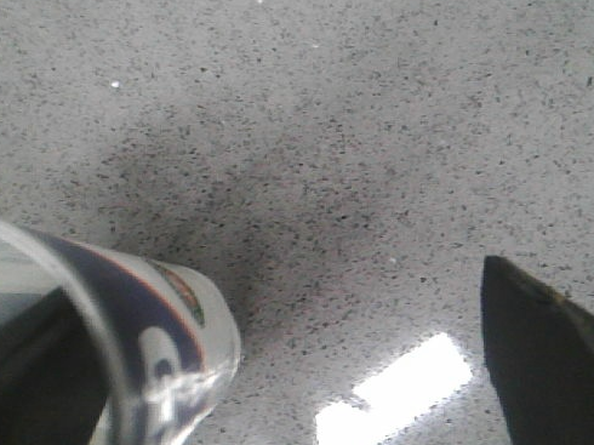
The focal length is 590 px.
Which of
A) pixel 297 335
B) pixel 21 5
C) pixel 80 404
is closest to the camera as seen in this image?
pixel 80 404

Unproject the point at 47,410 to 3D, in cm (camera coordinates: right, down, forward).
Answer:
(-3.5, 2.6, 8.7)

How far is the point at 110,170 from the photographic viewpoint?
0.318 m

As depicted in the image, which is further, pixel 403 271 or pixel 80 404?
pixel 403 271

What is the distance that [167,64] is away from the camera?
327mm

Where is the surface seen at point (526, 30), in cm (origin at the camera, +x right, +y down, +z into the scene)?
(12.9, -10.7, 32.9)

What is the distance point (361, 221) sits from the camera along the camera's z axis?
0.315 m

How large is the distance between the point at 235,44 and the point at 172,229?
109 millimetres

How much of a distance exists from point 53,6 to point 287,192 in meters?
0.171

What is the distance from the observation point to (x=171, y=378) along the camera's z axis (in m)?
0.133

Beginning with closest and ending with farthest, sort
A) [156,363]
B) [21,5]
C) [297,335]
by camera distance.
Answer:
[156,363], [297,335], [21,5]

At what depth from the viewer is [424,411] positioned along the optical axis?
11.91 inches

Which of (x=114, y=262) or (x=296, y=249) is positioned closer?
(x=114, y=262)

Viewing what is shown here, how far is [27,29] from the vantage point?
12.96 inches

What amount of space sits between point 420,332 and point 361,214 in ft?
0.219

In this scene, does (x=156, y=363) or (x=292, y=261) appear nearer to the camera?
(x=156, y=363)

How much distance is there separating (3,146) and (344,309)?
0.202 m

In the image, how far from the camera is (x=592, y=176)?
31.8 centimetres

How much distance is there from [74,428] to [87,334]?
1.4 cm

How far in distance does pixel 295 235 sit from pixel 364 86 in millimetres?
91

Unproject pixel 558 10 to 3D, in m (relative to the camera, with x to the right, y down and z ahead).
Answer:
(0.148, -0.120, 0.331)

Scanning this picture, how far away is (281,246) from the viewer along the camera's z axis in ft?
1.027

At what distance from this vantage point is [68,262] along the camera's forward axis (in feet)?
0.324
